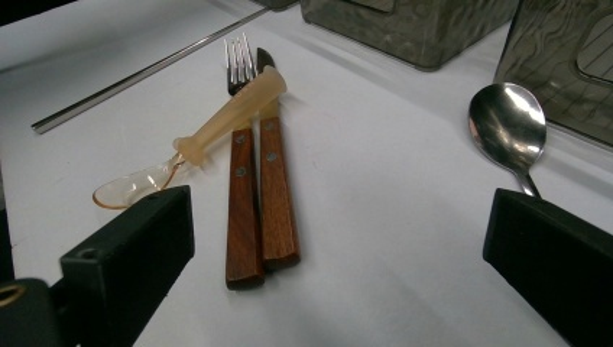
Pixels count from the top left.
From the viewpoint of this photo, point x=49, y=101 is 272mm away.
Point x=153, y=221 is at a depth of 70mm.
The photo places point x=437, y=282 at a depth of 125mm.
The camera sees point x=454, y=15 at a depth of 193mm.
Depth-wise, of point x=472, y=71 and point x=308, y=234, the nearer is point x=308, y=234.
